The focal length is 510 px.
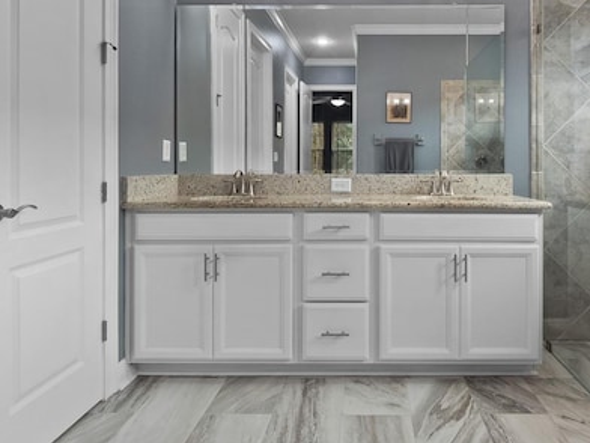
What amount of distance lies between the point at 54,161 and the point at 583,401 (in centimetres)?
227

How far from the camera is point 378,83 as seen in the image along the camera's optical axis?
275cm

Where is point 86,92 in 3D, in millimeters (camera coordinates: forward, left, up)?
(2045, 798, 507)

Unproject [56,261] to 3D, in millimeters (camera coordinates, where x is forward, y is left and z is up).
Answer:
(1964, 839, -132)

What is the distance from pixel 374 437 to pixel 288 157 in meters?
1.54

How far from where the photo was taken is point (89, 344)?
2193 millimetres

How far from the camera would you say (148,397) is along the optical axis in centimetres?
234

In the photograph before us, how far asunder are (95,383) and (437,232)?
1556 mm

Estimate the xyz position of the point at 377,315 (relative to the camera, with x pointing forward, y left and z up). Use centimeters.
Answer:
(235, -39, -43)

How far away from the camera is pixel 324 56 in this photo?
110 inches

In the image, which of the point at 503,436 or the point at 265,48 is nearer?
the point at 503,436

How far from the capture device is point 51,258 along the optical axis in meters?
1.94

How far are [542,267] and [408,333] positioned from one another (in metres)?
0.74

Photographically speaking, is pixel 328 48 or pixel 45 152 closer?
pixel 45 152

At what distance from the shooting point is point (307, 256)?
7.77ft

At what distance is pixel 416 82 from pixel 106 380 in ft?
6.79

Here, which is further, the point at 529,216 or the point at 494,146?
the point at 494,146

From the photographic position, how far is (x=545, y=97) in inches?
100

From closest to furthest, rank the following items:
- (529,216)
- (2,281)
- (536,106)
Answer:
(2,281), (529,216), (536,106)

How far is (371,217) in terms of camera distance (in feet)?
7.62

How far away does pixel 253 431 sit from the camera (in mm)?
1995

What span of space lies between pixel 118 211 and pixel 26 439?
2.91 ft

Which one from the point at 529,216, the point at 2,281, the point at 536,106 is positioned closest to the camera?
the point at 2,281
